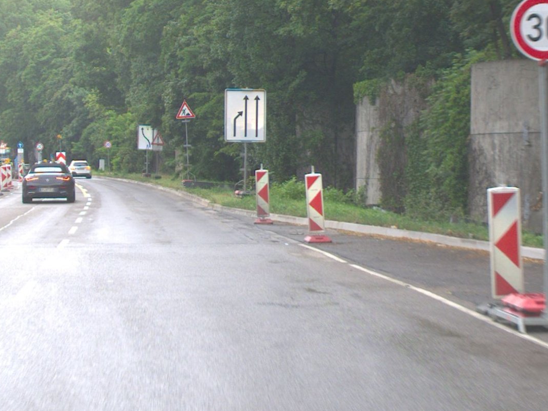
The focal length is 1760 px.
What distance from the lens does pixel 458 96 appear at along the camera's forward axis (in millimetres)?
48078

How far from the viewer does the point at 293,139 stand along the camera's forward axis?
61.6m

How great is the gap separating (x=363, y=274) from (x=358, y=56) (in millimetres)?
49313

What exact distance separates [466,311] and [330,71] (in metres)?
52.6

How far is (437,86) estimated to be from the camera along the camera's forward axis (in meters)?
50.5

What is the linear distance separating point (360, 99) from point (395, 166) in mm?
15248

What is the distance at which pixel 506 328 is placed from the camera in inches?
644

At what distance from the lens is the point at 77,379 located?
40.3 feet

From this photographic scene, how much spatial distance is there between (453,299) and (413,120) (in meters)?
32.1

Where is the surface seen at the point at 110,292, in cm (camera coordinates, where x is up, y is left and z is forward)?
(-99, 186, 2012)

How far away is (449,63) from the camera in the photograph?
51806 millimetres

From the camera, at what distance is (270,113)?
54314 millimetres

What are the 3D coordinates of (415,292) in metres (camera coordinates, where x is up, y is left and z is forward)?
(-1.00, -1.64, 20.52)

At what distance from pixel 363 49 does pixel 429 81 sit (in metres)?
18.9

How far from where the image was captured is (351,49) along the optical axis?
219 feet

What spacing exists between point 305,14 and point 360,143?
8.20 metres

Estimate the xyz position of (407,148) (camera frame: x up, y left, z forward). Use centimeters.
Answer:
(164, -388, 5140)

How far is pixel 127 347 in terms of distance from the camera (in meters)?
14.3
